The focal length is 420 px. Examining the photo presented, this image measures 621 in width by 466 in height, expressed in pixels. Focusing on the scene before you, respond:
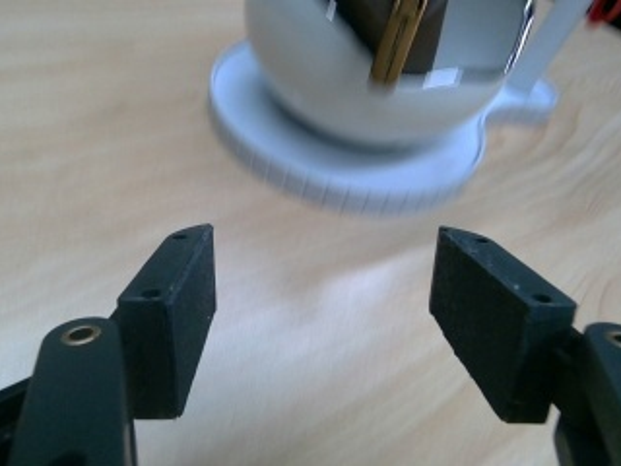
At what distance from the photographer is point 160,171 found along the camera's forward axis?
202 mm

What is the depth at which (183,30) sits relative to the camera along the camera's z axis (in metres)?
0.297

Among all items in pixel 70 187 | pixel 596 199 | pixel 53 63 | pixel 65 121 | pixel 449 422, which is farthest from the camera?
pixel 596 199

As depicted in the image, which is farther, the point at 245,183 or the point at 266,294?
the point at 245,183

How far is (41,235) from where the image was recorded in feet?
0.537

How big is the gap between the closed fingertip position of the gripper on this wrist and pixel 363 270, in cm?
8.2

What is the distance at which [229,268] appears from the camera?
0.175 m

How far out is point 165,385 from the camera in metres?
0.071

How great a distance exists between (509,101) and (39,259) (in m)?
0.302

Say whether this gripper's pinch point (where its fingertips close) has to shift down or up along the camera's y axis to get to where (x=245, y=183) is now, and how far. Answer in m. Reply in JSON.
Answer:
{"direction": "up", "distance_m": 0.031}

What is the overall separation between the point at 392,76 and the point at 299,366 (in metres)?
0.114

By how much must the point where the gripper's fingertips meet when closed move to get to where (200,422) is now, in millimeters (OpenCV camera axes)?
(-39, 55, 21)

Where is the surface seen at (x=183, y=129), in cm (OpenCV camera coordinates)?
(-7.0, -5.7, 22.6)

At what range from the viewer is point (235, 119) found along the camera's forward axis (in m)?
0.220

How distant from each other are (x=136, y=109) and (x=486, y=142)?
22.1 centimetres

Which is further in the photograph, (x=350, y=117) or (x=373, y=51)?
(x=350, y=117)

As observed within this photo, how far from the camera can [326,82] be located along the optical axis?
177 mm

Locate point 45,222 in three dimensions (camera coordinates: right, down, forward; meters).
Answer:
(-0.111, -0.004, 0.168)

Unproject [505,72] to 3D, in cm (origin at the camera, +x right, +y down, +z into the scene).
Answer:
(8.9, -7.4, 19.8)

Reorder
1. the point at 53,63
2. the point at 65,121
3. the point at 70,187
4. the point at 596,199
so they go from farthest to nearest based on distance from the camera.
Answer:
the point at 596,199 > the point at 53,63 > the point at 65,121 > the point at 70,187

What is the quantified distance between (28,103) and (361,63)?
17.5 centimetres

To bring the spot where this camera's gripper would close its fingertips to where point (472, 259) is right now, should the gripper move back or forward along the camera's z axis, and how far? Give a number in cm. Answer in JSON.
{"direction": "back", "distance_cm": 2.6}

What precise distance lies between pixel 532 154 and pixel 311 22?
0.651 feet

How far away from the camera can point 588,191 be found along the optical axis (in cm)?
27.5

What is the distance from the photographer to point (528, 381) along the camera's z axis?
74 millimetres

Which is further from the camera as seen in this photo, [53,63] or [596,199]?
[596,199]

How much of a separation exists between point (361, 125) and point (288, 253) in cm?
6.8
